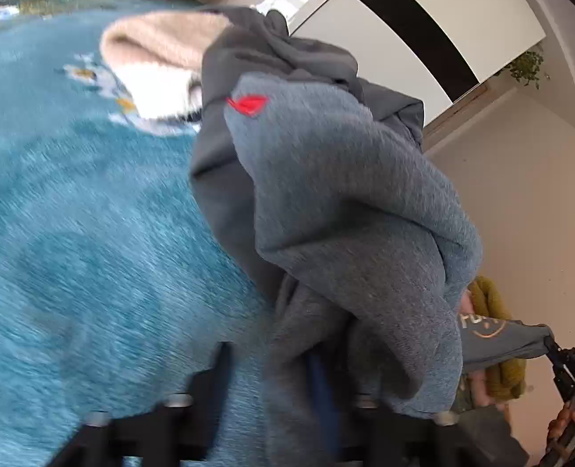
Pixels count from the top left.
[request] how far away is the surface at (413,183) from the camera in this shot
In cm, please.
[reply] 8.4 cm.
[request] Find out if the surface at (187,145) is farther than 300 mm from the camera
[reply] No.
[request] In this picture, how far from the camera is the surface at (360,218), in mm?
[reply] 93 mm.
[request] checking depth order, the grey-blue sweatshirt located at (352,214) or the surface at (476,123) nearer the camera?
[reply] The grey-blue sweatshirt located at (352,214).
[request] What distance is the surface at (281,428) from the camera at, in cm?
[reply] 9.8 cm.
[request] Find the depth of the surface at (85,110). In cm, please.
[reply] 15.6 cm.
